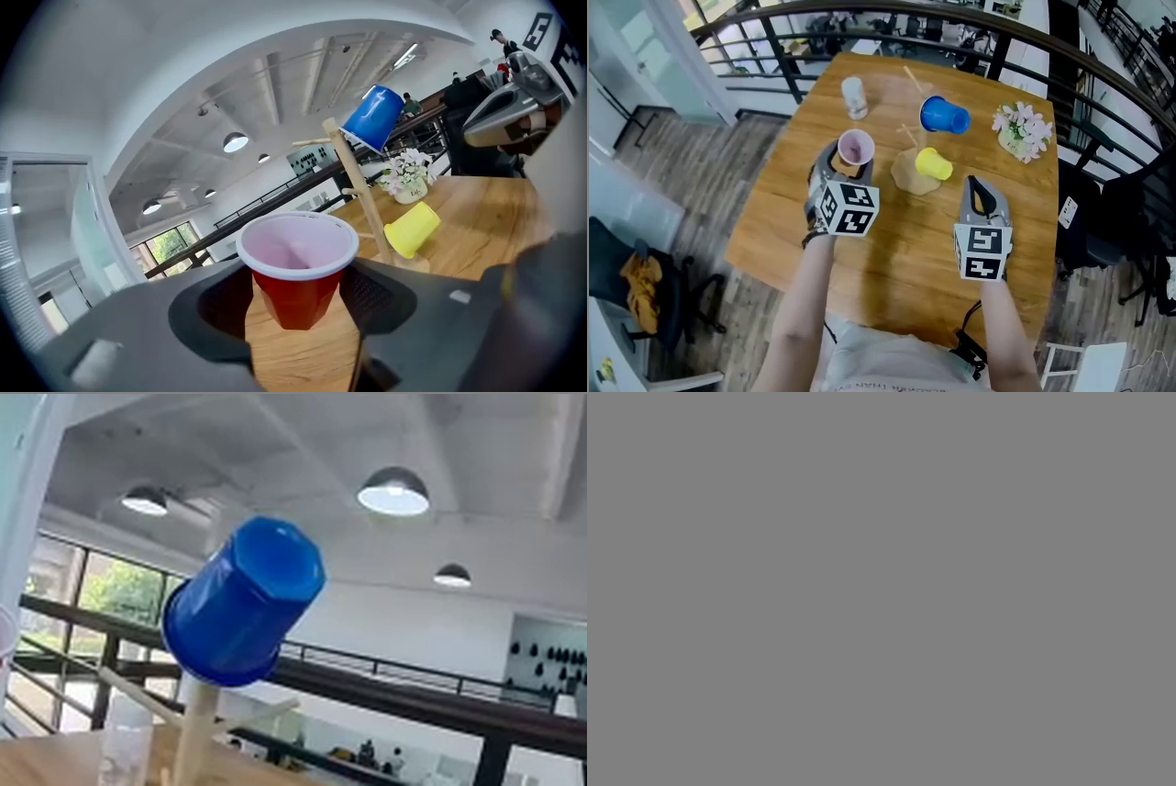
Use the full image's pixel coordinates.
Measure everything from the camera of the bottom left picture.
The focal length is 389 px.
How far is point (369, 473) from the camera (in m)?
5.119
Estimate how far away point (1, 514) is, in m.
1.660
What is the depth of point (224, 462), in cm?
545.9
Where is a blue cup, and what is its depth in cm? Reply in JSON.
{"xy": [245, 602], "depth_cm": 16.5}
